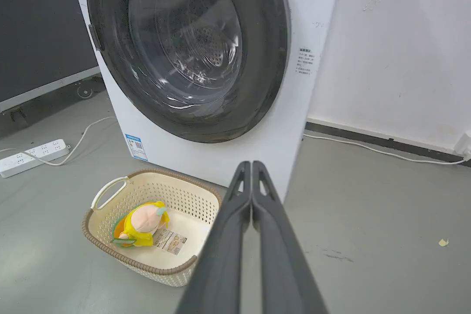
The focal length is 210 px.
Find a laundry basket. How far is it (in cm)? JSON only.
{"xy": [192, 199], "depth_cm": 63.2}
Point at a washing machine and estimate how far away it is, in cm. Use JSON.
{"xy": [209, 61], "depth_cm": 53.9}
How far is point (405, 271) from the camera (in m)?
0.579
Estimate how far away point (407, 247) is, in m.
0.635
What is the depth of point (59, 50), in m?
1.039
